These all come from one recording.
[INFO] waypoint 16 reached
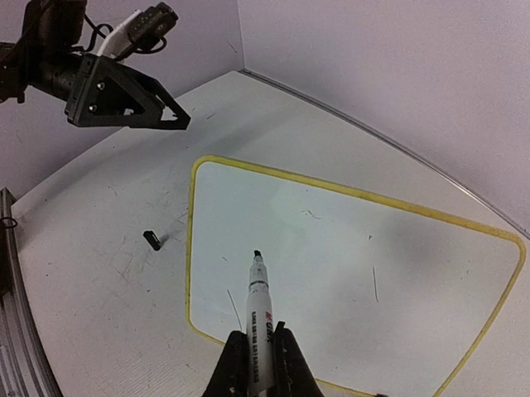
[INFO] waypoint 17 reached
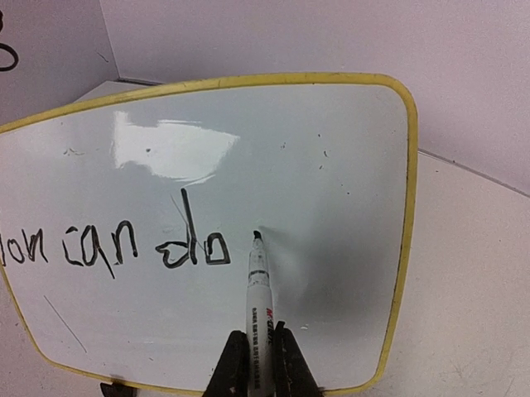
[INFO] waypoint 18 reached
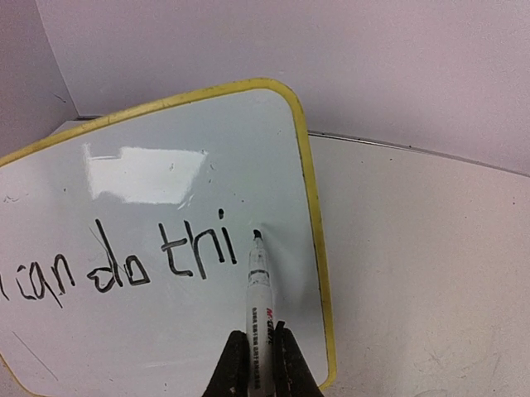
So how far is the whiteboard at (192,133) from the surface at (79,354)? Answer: 173 mm
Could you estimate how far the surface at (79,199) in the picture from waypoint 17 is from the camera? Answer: 140 mm
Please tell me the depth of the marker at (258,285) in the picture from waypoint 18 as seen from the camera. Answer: 105 mm
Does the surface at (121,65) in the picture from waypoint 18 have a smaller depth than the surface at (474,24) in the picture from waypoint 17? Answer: No
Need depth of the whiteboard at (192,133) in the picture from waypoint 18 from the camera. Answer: 129 mm
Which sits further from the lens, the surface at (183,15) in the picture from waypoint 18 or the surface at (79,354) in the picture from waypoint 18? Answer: The surface at (183,15) in the picture from waypoint 18
